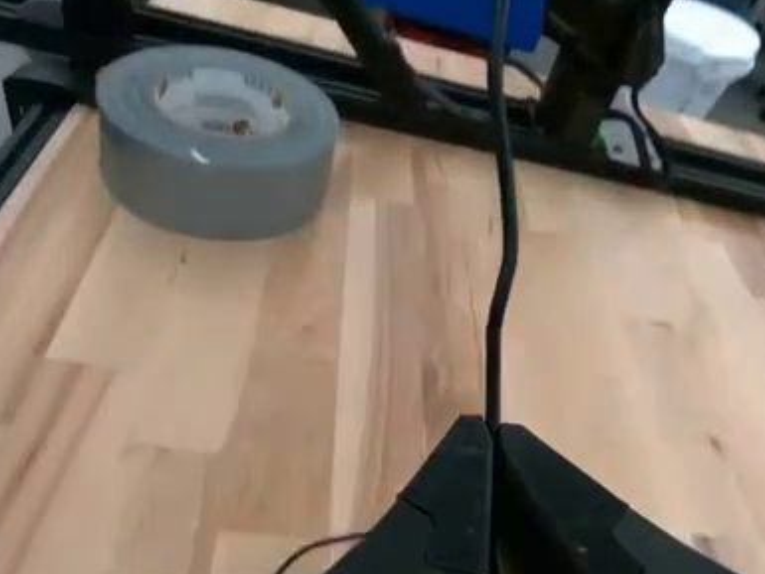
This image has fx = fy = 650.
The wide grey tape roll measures 12.4 centimeters across.
